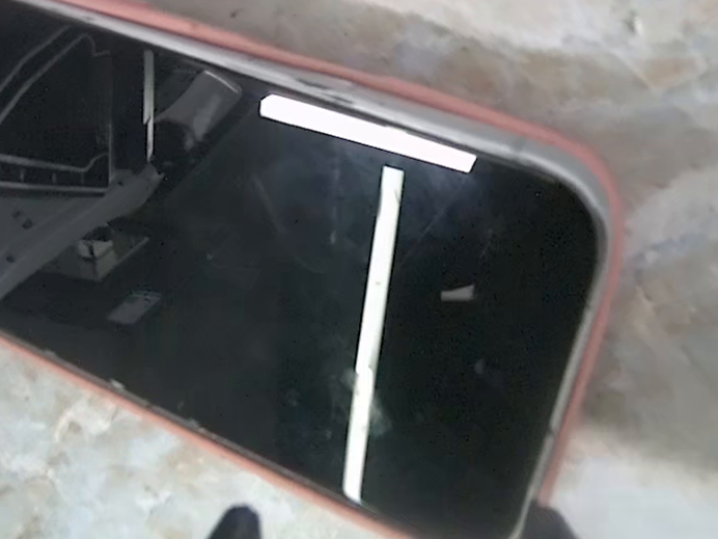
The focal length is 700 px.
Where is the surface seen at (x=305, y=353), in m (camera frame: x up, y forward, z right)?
(-0.013, 0.126, -0.009)

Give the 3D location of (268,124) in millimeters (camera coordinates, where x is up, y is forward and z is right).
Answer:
(23, 113, -15)

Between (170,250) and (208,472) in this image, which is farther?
(208,472)

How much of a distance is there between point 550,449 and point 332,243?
4.7 cm

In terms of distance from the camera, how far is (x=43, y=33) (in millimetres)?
122

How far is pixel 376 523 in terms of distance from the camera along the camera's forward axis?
0.445ft

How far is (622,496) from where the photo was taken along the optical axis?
0.125 metres

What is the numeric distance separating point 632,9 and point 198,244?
81 mm

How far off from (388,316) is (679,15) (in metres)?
0.063

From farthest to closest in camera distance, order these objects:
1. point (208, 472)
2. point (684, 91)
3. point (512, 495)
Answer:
point (208, 472) > point (512, 495) > point (684, 91)

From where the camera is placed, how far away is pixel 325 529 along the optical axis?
0.500ft

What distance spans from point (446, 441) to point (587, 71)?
62 millimetres

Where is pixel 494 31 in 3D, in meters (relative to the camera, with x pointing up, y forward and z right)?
(0.036, 0.106, 0.021)

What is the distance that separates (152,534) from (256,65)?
10.9cm

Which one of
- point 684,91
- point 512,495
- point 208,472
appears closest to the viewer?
point 684,91

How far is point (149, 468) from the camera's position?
0.166 meters

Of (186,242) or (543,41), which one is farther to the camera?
(186,242)

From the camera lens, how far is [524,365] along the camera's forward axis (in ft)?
0.368

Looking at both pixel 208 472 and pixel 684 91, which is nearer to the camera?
pixel 684 91

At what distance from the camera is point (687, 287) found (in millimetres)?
109

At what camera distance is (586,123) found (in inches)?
4.17

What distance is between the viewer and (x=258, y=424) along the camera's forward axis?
136 mm

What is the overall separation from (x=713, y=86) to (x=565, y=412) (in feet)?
0.172
